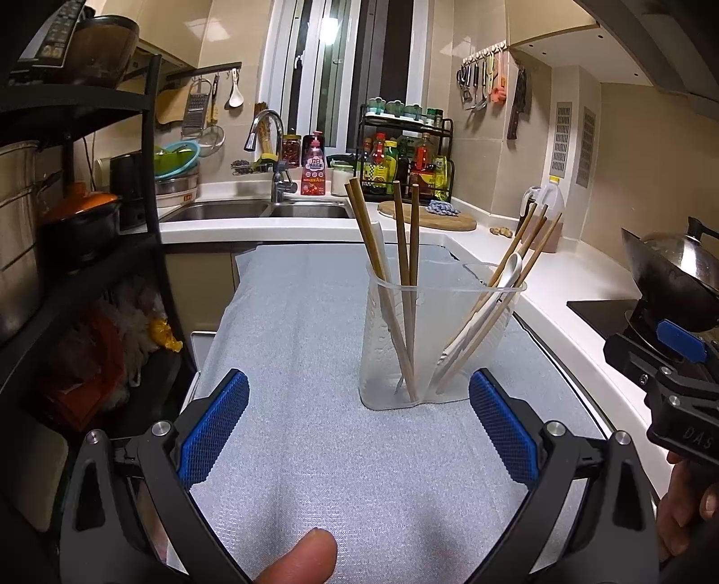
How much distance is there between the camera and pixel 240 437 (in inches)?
8.92

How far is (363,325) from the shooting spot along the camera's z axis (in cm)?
41.8

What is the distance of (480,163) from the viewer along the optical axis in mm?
879

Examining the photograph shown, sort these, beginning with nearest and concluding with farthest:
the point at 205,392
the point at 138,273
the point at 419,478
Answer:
the point at 419,478 → the point at 205,392 → the point at 138,273

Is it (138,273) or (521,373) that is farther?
(138,273)

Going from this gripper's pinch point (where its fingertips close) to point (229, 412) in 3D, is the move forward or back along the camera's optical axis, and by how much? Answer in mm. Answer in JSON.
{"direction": "back", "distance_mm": 46}

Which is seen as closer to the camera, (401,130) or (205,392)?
(205,392)

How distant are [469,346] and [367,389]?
0.11 m

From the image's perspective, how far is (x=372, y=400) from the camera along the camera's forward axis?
0.28 m

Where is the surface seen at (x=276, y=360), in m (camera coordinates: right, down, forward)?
(-0.106, 0.087, 0.333)

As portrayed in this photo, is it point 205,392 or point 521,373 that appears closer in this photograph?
point 205,392

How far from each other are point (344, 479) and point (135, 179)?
2.911ft

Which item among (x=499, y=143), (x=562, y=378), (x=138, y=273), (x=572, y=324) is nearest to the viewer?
(x=562, y=378)

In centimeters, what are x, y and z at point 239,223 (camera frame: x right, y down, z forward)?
(-32.7, -18.6, 68.6)

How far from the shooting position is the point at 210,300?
0.74 metres

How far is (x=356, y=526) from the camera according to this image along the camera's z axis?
16.3 cm

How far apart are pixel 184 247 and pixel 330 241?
1.371ft

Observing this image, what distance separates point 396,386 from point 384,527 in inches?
5.72

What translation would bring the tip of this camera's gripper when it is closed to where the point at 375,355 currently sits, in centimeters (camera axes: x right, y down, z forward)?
(1.5, 2.4, 12.2)

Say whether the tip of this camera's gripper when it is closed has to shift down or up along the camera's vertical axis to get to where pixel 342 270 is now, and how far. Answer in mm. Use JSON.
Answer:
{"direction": "up", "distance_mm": 80}

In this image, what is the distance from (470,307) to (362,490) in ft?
0.62

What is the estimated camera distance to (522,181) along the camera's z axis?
800mm

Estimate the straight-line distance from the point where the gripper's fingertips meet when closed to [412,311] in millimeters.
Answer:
106

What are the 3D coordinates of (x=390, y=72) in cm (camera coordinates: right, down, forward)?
(14.7, -106.4, 102.3)

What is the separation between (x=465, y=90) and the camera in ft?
2.84

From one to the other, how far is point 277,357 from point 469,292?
0.801 ft

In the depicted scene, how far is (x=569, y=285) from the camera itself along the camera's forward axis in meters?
0.52
